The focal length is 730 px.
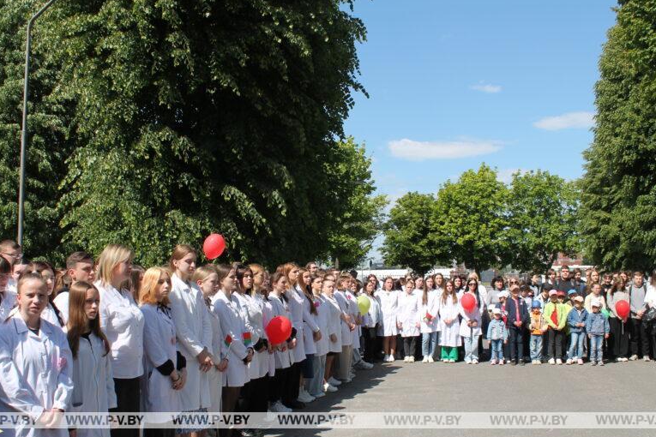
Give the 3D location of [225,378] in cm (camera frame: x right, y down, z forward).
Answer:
(-121, 188, 857)

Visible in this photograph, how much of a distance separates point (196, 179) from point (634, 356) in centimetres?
1122

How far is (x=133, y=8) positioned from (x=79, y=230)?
569cm

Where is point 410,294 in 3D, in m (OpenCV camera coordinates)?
(2.06, 1.90, 18.41)

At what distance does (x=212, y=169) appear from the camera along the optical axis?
55.9 ft

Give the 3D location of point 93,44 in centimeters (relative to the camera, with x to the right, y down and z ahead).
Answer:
(-519, -387, 1620)

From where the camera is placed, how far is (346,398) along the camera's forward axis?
12158 millimetres

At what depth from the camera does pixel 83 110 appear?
680 inches

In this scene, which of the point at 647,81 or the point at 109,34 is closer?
the point at 109,34

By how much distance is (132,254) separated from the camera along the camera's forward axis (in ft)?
21.8

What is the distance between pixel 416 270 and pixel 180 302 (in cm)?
6878

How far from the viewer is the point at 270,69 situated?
17.1 metres

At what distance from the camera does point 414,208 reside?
74219 mm

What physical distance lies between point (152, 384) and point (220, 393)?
1.64m

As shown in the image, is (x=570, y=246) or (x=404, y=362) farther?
(x=570, y=246)

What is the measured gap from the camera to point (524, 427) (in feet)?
30.8

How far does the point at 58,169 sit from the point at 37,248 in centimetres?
303

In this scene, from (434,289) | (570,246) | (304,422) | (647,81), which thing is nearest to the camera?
(304,422)

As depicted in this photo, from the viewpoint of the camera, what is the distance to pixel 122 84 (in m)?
15.3

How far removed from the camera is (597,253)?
46.8m

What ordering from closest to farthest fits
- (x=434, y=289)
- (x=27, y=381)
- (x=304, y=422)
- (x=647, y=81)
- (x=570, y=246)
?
(x=27, y=381) < (x=304, y=422) < (x=434, y=289) < (x=647, y=81) < (x=570, y=246)

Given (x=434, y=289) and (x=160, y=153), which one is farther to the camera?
(x=434, y=289)

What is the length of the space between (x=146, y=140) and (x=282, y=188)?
335 cm
